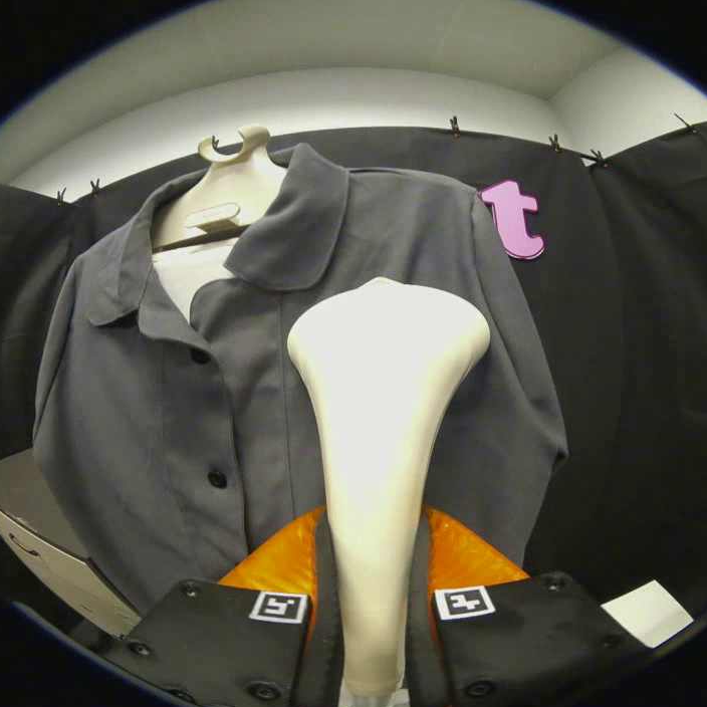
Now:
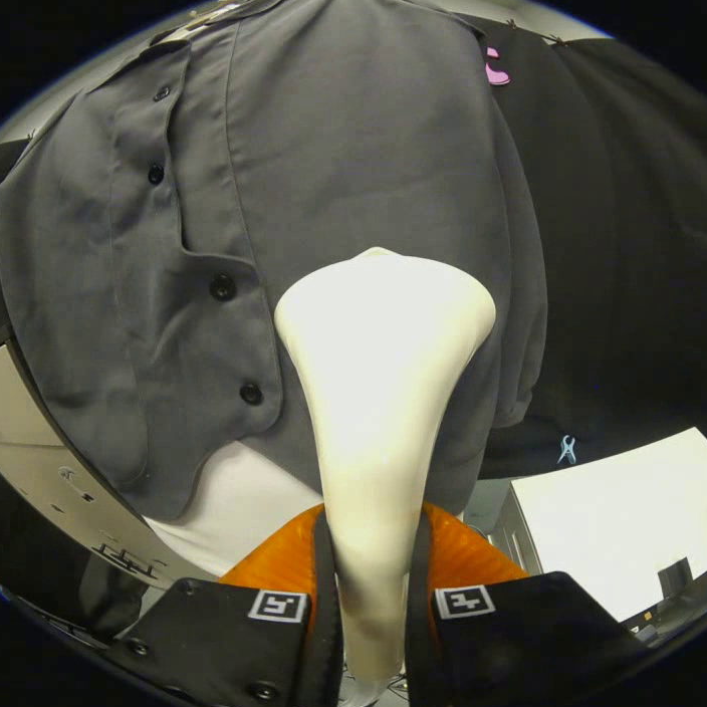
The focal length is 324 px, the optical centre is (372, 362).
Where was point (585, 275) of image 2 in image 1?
[591, 469]
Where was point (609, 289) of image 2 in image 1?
[611, 477]
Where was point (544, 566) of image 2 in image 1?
out of view
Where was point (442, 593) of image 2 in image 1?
on the gripper
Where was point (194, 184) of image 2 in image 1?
hidden
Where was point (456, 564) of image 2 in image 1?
on the gripper
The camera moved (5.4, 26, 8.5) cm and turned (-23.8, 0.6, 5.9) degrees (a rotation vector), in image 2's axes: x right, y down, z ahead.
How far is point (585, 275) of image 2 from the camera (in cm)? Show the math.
Match in image 1: (591, 469)
Lens distortion: too large to triangulate
Estimated depth: about 77.4 cm
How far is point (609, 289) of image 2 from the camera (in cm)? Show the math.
Match in image 1: (611, 477)
Lens distortion: too large to triangulate
Estimated depth: about 77.0 cm
